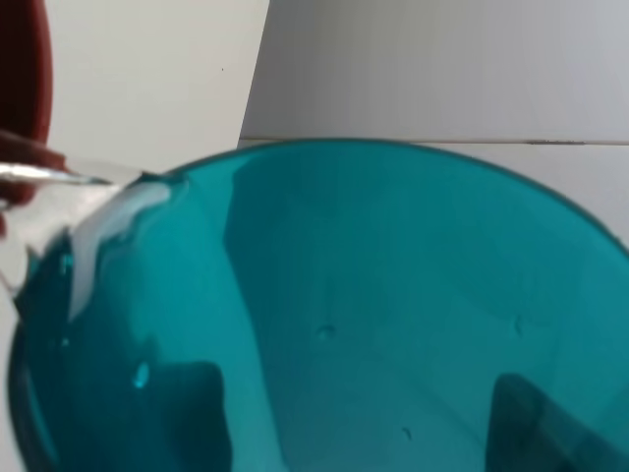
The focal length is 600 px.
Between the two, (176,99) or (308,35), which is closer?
(176,99)

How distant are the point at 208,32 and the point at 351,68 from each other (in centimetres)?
23.1

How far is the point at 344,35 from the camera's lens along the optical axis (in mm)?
578

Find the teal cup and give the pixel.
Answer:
[373, 296]

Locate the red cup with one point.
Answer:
[25,80]

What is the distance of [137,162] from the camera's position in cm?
31.2

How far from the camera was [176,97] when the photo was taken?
0.342 m

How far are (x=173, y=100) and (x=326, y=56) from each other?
268 mm

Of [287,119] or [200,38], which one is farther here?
[287,119]

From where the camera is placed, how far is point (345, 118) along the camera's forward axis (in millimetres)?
573

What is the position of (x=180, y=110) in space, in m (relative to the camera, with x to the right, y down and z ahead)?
(-0.079, -0.073, 0.347)

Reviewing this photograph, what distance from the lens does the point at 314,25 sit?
576 mm

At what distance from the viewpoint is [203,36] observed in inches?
14.28

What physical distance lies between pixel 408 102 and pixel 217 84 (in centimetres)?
24.1

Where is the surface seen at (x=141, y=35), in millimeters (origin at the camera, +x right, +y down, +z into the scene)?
(-88, -101, 304)

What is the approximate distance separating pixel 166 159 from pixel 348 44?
30.0cm

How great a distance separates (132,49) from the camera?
0.978 ft

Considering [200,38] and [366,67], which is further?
[366,67]

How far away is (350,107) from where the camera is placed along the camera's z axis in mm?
573
